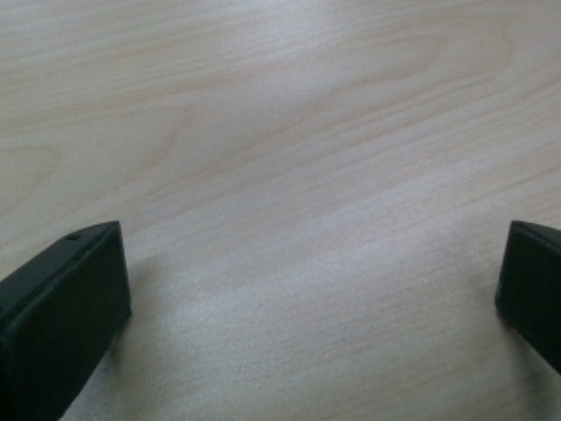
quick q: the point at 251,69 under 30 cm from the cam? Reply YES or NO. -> YES
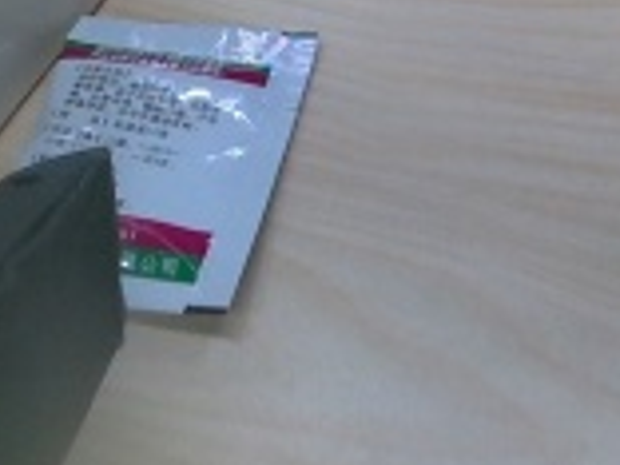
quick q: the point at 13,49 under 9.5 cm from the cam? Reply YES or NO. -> NO
